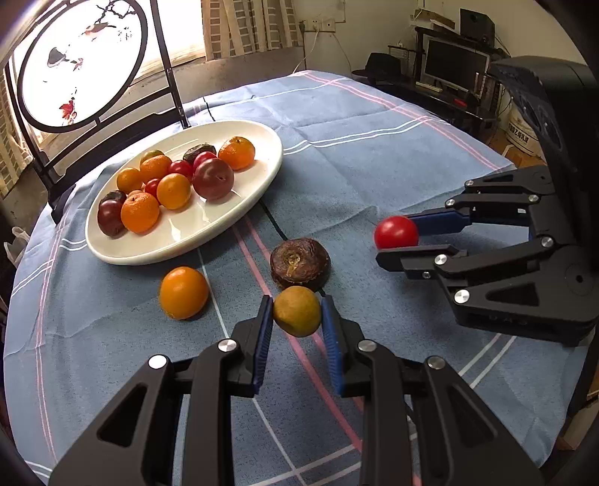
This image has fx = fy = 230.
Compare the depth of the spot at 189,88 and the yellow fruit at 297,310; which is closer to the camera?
The yellow fruit at 297,310
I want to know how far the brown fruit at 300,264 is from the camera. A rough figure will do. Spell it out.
Fifteen centimetres
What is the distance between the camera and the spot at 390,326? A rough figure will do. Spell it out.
Thirteen centimetres
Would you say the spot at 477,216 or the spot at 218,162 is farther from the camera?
The spot at 218,162
